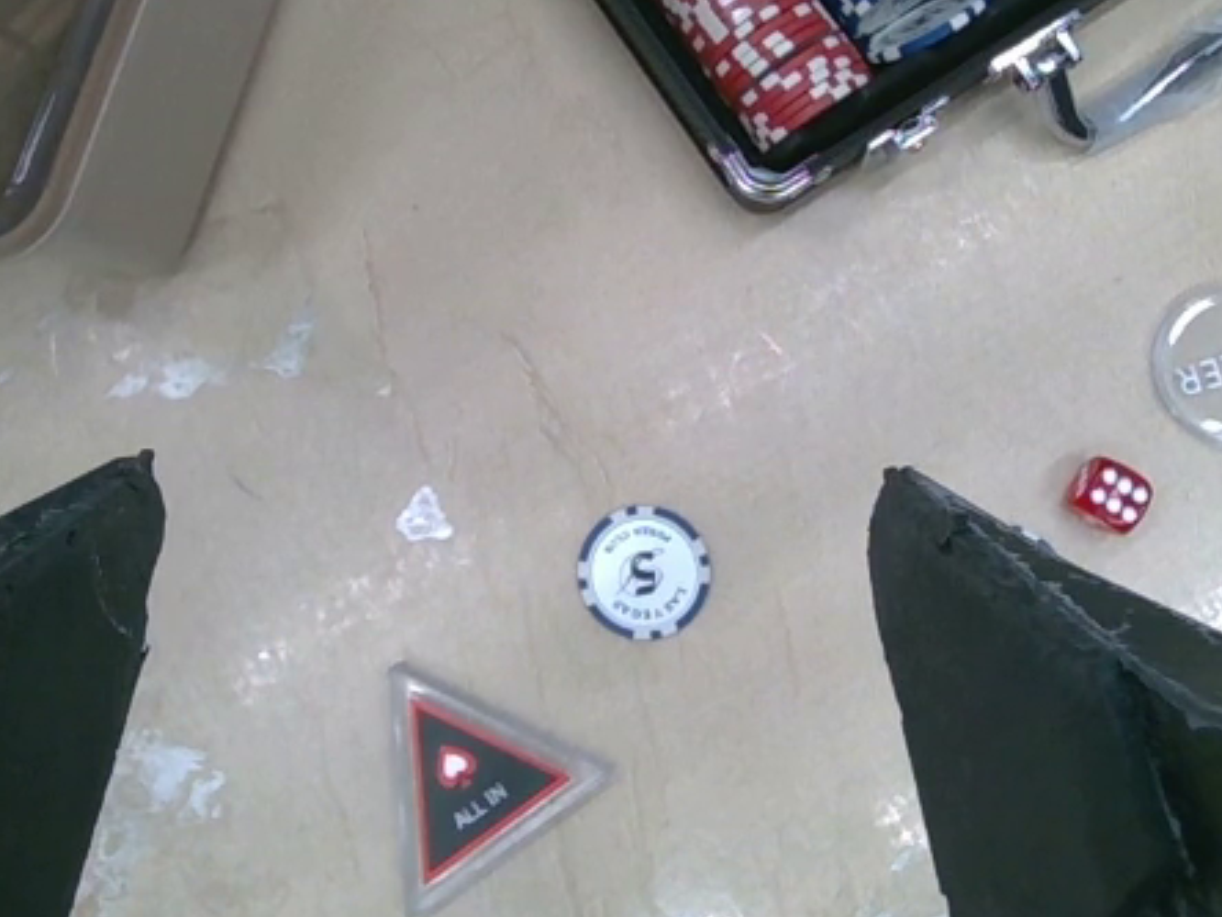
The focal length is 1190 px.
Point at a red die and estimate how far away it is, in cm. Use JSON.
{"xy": [1107, 497], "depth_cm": 34.3}
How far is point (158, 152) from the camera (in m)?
0.333
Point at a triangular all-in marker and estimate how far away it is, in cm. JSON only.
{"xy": [491, 777], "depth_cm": 34.7}
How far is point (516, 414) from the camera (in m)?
0.372
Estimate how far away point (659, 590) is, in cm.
35.8
